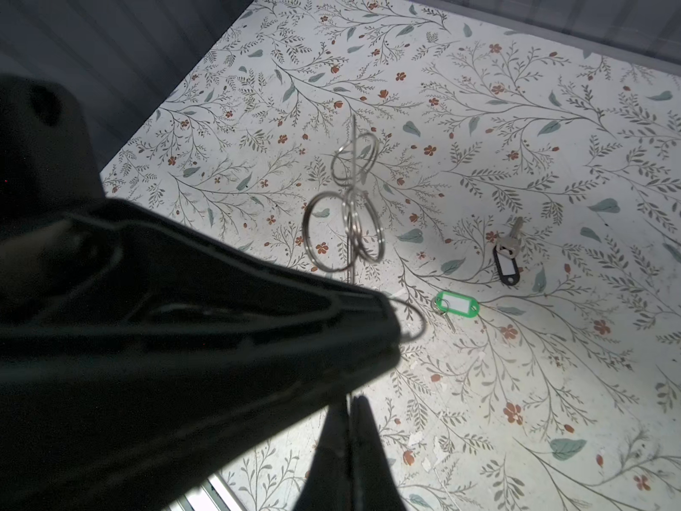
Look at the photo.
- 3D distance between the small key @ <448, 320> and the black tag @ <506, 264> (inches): 4
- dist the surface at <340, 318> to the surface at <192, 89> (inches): 26
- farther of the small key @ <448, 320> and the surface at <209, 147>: surface at <209, 147>
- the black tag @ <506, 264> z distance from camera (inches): 13
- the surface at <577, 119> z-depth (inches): 14
